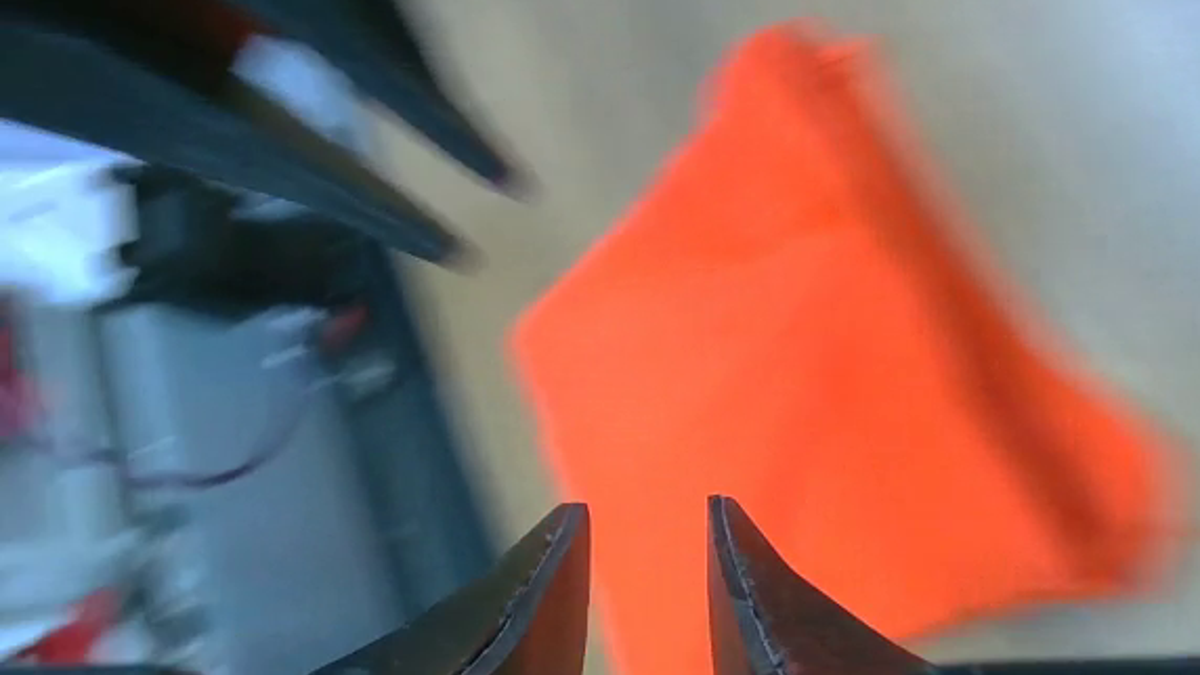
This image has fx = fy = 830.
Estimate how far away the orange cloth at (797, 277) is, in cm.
31.1
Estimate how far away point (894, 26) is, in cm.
28.4
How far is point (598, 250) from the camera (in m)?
0.381
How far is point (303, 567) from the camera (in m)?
0.618
